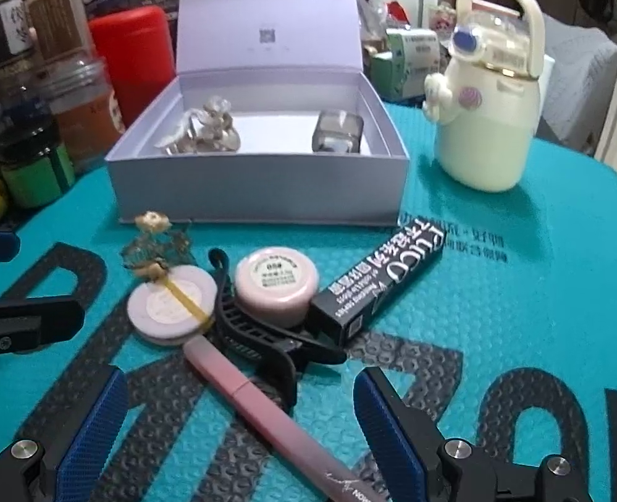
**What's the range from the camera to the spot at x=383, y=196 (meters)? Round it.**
About 0.27 meters

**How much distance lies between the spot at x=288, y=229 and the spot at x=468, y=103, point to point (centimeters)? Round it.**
About 18 centimeters

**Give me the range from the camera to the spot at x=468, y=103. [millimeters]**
About 280 millimeters

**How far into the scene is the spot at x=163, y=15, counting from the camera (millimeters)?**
About 355 millimeters

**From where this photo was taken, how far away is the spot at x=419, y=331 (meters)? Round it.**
About 0.21 meters

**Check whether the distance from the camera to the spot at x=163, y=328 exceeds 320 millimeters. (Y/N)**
N

